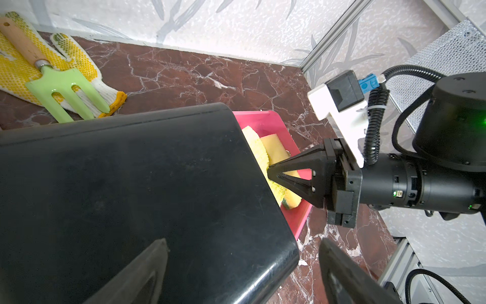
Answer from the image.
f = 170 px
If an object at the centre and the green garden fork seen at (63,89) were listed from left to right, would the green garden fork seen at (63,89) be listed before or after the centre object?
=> before
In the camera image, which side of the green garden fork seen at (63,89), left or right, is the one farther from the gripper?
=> left
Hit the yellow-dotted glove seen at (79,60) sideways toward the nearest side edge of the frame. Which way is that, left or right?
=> left
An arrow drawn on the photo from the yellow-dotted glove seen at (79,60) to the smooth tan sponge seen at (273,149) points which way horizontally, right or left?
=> right
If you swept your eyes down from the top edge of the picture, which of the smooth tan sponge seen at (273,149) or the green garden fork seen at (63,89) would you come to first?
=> the green garden fork
